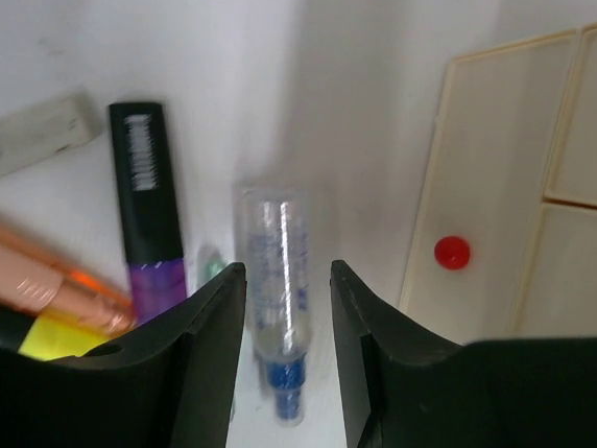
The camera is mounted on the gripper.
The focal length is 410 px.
What's the depth to the spot at 393,104, in metres? Number only.
0.239
Estimate depth: the spot at 577,67. Measure in metres. Number only.
0.174
I want to know how far the spot at 63,226 is from the camera. Measure in metres. Number only.
0.186
State how much farther from the camera the spot at 488,148 is than the spot at 552,228. Measure in metres. Number only.
0.035
Give the depth of the spot at 289,246 relative to the camera. Measure in metres. Number only.
0.216
How far away does the spot at 479,140 sit from the point where this was shot, in metres? Number only.
0.221
